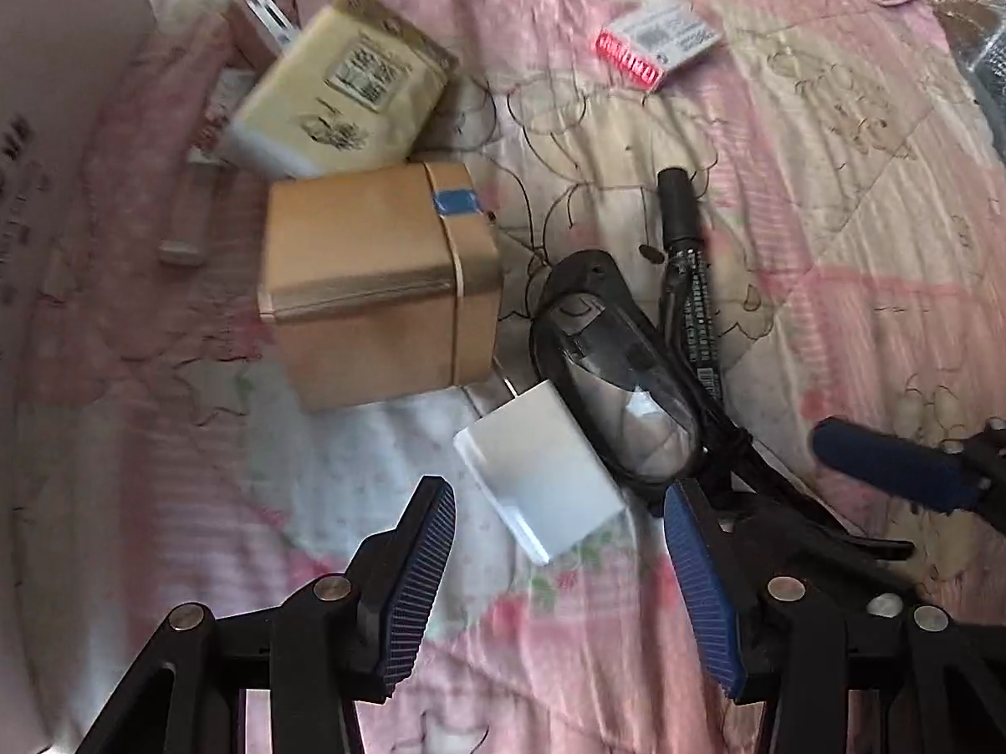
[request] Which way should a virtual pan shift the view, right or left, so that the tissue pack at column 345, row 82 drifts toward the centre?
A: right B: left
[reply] B
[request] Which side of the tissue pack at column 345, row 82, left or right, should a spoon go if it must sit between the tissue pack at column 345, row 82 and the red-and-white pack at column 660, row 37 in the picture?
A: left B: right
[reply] B
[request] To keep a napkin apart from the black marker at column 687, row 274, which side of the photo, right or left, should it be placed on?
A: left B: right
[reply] A
